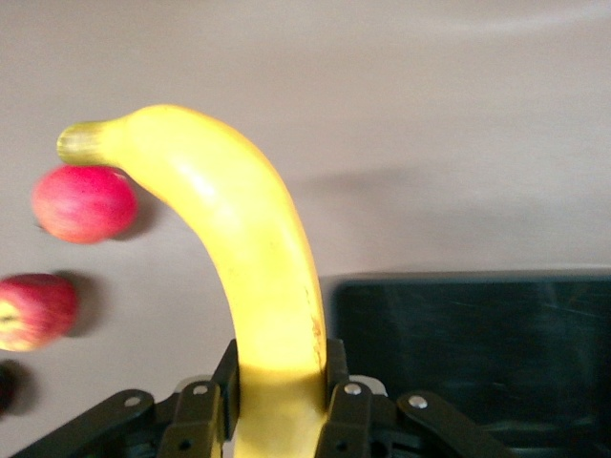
Q: Find out if pixel <354, 197> is farther than 27 cm from the camera
A: Yes
Q: Quick one: depth of pixel <231, 325>? [centimeters]
A: 36.8
Q: Pixel <263, 200> is how far from the camera? [centimeters]
A: 12.1
Q: Check: pixel <511, 97> nearer than 70 cm to camera?
A: Yes
Q: I'm checking: pixel <404, 295> further than 25 cm from the camera?
A: Yes
